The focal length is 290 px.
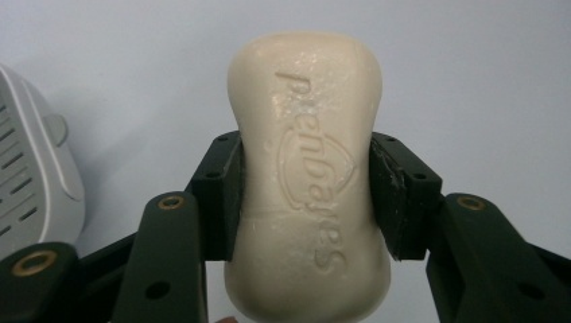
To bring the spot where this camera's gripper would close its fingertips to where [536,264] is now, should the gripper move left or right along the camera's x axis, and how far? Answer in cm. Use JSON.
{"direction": "right", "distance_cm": 4.3}

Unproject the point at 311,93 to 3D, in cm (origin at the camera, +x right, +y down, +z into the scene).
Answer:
(0.7, -1.9, 8.3)

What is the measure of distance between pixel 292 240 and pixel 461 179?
17.1cm

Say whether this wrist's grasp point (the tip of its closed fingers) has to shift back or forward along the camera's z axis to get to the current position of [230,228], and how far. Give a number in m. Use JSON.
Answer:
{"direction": "back", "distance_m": 0.025}

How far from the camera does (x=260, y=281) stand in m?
0.081

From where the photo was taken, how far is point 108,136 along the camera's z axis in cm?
20.3

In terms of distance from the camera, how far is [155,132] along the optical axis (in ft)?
0.673

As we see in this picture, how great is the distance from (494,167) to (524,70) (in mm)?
87

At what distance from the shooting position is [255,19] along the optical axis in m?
0.232

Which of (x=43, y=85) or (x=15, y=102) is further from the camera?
(x=43, y=85)

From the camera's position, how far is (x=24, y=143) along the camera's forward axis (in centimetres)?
14.9

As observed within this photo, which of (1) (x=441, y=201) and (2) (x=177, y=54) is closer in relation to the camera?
(1) (x=441, y=201)

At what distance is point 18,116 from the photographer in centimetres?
15.2

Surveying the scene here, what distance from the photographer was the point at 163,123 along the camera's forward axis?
0.207 metres

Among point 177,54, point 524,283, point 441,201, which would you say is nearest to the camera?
point 524,283

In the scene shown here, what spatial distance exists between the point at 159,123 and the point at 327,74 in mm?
159

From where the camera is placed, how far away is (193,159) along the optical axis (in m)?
0.201

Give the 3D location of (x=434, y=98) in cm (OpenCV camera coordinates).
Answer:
(11.1, -4.7, 21.8)

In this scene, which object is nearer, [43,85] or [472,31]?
[43,85]

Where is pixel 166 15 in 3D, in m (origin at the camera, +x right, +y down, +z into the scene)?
(-0.095, -0.117, 0.231)

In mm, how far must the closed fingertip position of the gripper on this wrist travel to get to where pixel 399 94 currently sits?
144

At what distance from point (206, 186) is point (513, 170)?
0.223 m

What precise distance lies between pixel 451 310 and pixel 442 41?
22.7 cm

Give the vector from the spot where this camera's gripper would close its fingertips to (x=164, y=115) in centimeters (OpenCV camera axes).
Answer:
(-9.1, -2.9, 10.1)

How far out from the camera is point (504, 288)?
0.049 meters

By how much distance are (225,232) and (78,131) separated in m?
0.184

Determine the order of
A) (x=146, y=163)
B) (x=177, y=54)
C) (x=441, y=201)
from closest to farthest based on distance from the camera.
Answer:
1. (x=441, y=201)
2. (x=146, y=163)
3. (x=177, y=54)
